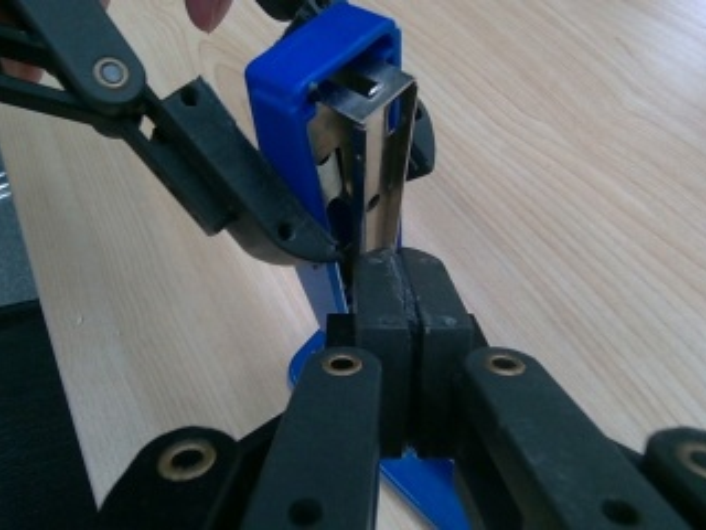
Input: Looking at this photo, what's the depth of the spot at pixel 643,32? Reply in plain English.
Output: The range from the camera to the spot at pixel 643,32 is 0.302 m.
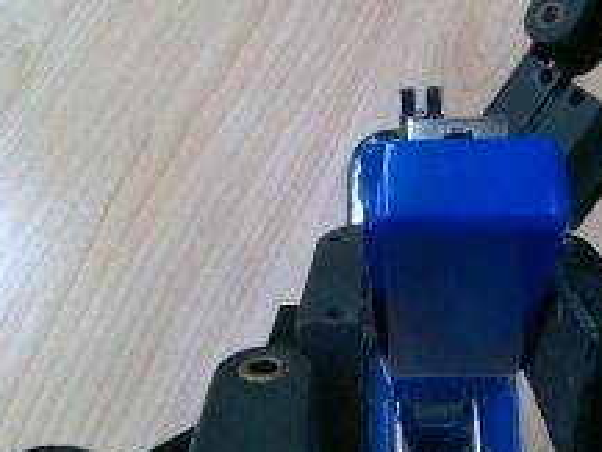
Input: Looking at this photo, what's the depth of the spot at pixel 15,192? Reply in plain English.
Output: The range from the camera to the spot at pixel 15,192 is 0.275 m.
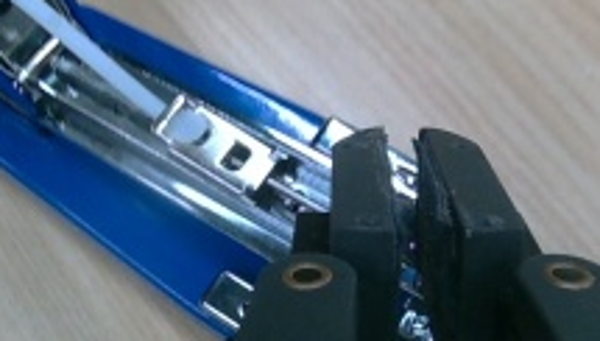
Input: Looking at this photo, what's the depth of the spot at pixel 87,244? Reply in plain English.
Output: The range from the camera to the spot at pixel 87,244 is 0.156 m.
